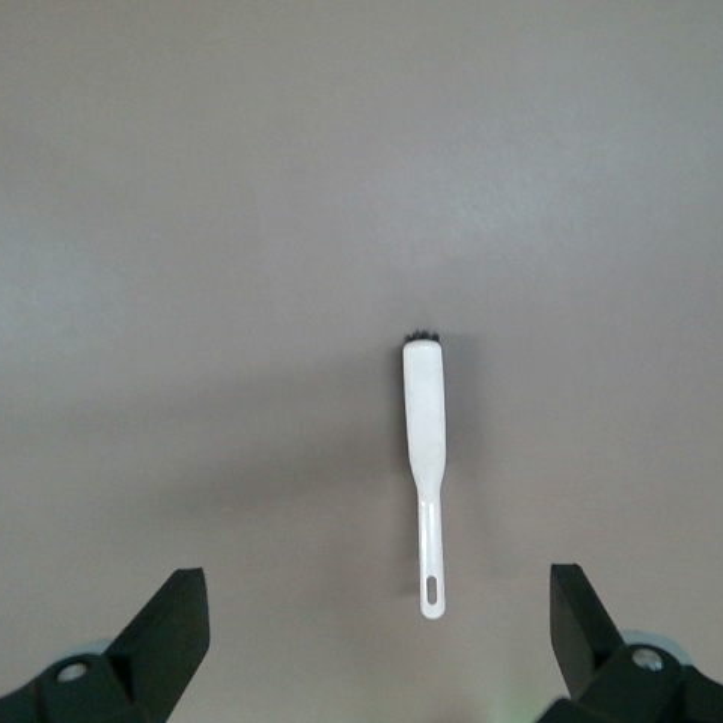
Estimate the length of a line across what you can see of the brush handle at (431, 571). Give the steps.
Actual span ≈ 11.8 cm
Opposite edges: (429, 500), (433, 618)
Span in the image = √((433 - 429)² + (618 - 500)²) = 118 px
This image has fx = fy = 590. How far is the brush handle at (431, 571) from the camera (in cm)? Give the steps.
Depth = focal length × actual span / span in the image = 590 × 11.8 / 118 = 59.0 cm
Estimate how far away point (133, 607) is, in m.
0.674
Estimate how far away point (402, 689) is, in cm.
69.1
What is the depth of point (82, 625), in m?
0.678
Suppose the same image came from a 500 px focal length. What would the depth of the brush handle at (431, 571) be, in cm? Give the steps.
Depth = focal length × actual span / span in the image = 500 × 11.8 / 118 = 50.0 cm
